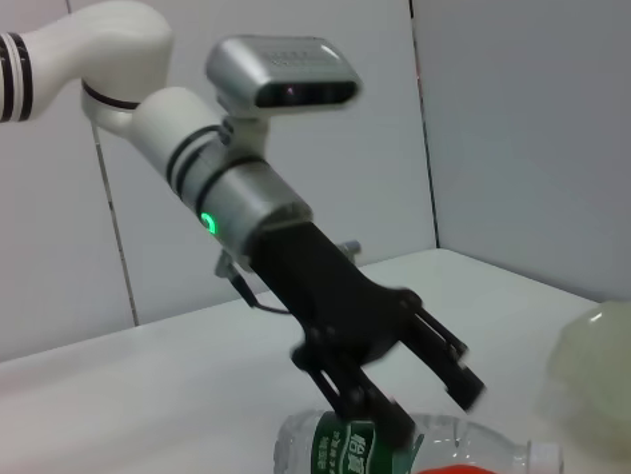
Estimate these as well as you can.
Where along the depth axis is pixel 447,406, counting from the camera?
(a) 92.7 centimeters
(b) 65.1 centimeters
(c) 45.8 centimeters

b

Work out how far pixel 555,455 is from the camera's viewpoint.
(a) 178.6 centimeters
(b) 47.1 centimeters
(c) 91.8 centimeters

b

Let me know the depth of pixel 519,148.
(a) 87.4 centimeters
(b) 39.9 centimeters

a

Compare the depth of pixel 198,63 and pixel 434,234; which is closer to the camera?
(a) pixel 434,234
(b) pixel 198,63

b

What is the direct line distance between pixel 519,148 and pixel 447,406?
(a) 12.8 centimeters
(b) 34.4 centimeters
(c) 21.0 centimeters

b

